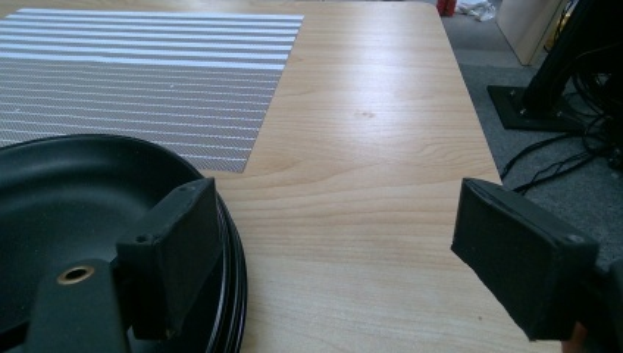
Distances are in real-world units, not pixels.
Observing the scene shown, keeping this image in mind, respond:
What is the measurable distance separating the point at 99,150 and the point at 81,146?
11 millimetres

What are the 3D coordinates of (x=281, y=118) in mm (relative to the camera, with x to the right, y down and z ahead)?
(-26, -53, 287)

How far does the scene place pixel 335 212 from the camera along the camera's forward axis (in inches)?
8.51

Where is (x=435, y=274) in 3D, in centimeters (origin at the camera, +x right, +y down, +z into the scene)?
(7.3, 5.6, 18.5)

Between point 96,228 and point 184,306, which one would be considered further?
point 96,228

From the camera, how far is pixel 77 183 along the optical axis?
0.203 m

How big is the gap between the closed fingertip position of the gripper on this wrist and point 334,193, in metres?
0.115

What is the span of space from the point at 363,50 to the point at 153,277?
355 mm

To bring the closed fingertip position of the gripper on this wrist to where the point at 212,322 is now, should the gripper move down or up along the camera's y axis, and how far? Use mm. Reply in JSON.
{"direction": "down", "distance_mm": 54}

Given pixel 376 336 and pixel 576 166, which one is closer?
pixel 376 336

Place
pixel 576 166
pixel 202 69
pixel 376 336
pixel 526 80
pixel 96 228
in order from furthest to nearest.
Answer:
pixel 526 80, pixel 576 166, pixel 202 69, pixel 96 228, pixel 376 336

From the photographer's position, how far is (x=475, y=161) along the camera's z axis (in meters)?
0.243

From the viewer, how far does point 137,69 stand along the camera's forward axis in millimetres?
352

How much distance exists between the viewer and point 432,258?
19.1cm

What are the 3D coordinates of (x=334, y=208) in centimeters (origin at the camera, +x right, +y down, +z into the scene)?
(1.7, 2.1, 21.9)

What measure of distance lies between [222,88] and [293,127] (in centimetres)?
9.7

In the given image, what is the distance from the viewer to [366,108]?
29.2 cm

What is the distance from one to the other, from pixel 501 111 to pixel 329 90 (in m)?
1.225

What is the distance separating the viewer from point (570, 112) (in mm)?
1240

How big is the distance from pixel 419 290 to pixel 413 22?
0.357 meters

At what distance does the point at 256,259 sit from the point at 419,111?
7.66 inches

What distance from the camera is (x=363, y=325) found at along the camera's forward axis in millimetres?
167

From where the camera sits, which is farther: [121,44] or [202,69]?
[121,44]

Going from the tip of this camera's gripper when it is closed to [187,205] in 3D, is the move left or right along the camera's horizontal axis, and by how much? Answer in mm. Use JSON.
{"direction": "left", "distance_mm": 40}

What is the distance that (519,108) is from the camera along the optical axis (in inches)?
49.88

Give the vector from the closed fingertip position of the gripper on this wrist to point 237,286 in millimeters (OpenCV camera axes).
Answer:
(-44, 44, 39)

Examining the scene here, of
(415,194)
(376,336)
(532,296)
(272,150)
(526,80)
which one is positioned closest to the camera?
(532,296)
